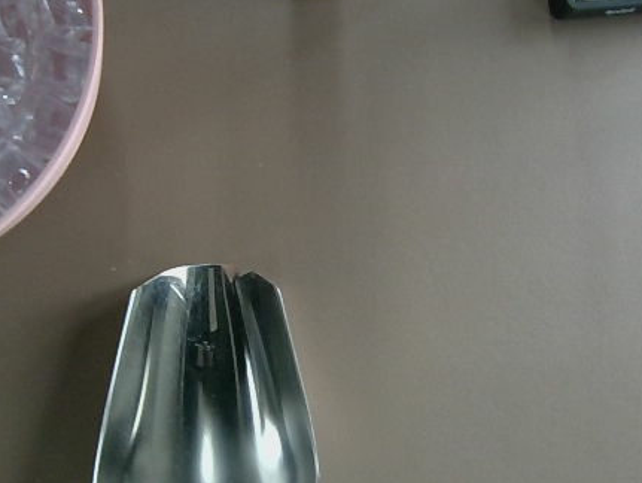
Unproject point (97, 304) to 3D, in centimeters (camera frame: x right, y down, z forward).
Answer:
(-11.2, 3.2, 34.5)

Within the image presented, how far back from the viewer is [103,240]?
0.347 m

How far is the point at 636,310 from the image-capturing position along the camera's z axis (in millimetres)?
381

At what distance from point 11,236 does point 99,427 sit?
0.343 ft

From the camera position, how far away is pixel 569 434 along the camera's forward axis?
372 millimetres

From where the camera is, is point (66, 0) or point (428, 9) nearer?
point (66, 0)

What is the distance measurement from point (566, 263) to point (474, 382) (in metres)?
0.082

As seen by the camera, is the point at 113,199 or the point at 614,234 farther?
the point at 614,234

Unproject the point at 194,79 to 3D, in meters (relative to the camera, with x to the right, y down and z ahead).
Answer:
(-0.066, -0.085, 0.357)

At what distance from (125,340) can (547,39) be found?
276 millimetres

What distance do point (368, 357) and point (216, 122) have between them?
14.6cm

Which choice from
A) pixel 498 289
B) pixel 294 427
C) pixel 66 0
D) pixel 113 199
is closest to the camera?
pixel 66 0

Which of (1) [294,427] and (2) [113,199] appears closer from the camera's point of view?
(1) [294,427]

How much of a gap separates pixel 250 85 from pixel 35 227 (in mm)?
132

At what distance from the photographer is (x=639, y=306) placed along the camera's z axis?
38.1cm

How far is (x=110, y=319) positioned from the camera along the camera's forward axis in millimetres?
345

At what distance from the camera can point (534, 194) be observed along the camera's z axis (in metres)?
0.377

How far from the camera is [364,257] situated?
36.4 centimetres

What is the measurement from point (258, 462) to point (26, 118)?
18.6 centimetres

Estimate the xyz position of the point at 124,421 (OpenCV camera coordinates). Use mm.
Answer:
(-90, 82, 314)

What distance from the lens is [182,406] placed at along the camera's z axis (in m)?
0.324

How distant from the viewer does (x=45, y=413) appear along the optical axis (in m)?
0.339

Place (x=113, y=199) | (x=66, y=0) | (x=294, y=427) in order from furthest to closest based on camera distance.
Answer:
(x=113, y=199) > (x=294, y=427) > (x=66, y=0)
